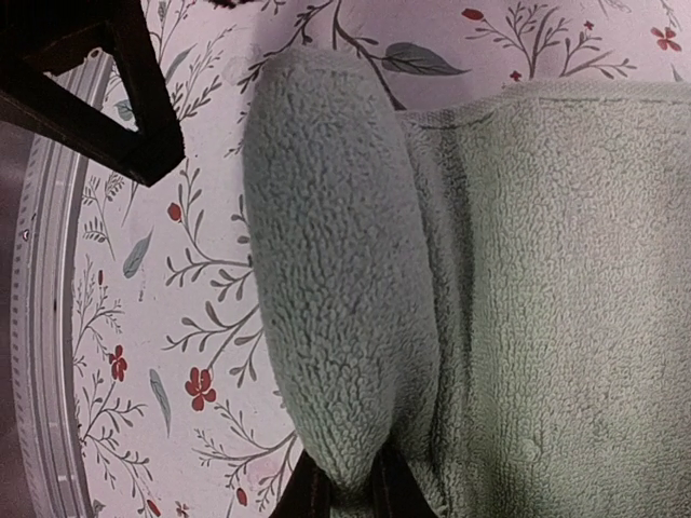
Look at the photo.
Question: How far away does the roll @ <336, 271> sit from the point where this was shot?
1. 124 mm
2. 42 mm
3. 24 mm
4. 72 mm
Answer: 4

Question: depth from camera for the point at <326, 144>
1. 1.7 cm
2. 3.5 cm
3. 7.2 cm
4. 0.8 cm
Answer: 3

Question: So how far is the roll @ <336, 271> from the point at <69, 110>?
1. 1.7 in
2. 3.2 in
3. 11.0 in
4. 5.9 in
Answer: 2

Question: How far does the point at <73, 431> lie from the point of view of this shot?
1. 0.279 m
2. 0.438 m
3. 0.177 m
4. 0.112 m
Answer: 3

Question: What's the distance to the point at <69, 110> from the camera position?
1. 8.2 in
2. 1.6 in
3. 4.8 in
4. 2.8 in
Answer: 4

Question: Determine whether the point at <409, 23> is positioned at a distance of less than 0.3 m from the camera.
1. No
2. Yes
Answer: 2

